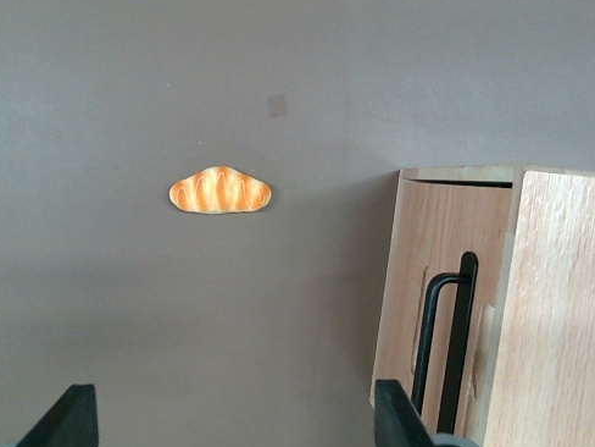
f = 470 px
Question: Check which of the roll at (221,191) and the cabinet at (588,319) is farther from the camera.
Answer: The roll

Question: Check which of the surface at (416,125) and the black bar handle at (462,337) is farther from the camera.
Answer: The surface at (416,125)

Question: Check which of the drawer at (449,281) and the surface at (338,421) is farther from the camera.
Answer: The surface at (338,421)

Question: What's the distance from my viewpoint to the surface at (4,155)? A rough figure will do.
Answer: Around 63 centimetres

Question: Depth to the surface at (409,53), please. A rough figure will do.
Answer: Around 66 centimetres

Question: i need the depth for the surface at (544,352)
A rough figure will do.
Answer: Around 36 centimetres

